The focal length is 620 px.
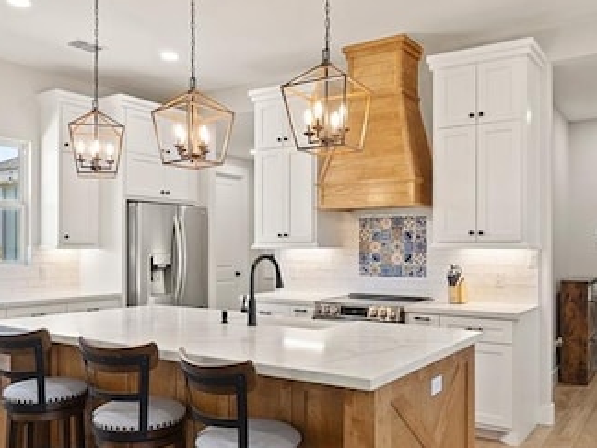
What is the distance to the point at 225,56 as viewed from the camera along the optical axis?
550 centimetres

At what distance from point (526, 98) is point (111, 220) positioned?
3.66m

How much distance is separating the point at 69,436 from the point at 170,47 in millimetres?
3391

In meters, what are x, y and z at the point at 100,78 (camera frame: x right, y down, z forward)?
(-1.98, -1.43, 6.14)

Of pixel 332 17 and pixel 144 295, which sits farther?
pixel 144 295

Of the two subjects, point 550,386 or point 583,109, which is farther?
point 583,109

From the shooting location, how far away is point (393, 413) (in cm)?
228

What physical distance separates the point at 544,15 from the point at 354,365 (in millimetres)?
3583

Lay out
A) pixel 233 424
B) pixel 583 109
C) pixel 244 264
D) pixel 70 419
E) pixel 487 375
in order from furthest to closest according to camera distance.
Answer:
pixel 244 264 > pixel 583 109 > pixel 487 375 > pixel 70 419 > pixel 233 424

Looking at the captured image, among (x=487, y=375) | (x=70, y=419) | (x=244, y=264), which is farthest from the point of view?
(x=244, y=264)

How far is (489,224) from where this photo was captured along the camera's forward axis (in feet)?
15.5

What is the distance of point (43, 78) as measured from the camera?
575 centimetres

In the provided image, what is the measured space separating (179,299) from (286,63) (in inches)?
96.2

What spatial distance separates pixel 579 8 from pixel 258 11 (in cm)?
223

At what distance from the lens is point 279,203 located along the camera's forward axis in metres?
5.62

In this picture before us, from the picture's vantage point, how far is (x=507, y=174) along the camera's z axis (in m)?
4.65

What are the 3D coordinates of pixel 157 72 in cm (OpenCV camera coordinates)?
(-137, -143, 598)

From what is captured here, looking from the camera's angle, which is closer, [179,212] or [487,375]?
[487,375]

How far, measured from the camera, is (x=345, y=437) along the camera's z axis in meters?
2.15

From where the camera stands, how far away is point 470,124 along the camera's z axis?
4.80m

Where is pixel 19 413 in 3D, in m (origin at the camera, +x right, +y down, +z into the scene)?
(-1.36, 0.92, 2.83)

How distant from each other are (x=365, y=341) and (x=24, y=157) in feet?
13.4

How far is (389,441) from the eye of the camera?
2.21 meters
